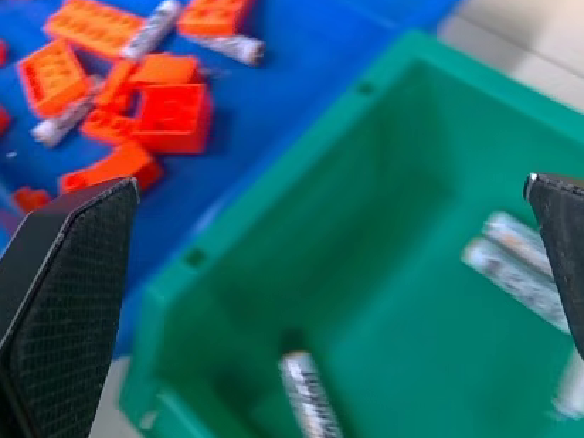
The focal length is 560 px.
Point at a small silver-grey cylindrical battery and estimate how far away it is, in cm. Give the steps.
Pixel: (306, 394)
Edge pixels: (299, 424), (334, 411)
Span in the image = √((334 − 299)² + (424 − 411)²) = 37 px
Real span ≈ 1.3 cm
Distance = focal length × real span ÷ span in the image = 560 × 1.3 ÷ 37 = 19.7 cm
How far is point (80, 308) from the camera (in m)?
0.072
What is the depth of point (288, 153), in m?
0.191
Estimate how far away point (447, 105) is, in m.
0.207
